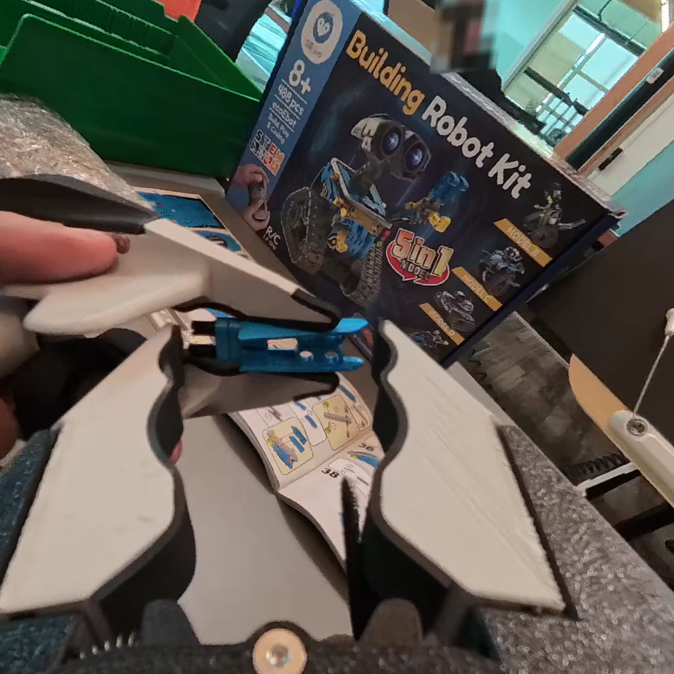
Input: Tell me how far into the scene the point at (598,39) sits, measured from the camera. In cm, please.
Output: 382.7
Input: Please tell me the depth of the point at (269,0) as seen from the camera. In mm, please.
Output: 1024
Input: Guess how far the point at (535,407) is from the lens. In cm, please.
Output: 270.0
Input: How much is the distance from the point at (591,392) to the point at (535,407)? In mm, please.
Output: 2534
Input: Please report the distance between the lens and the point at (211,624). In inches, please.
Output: 7.7
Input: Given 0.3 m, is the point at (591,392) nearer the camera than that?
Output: no
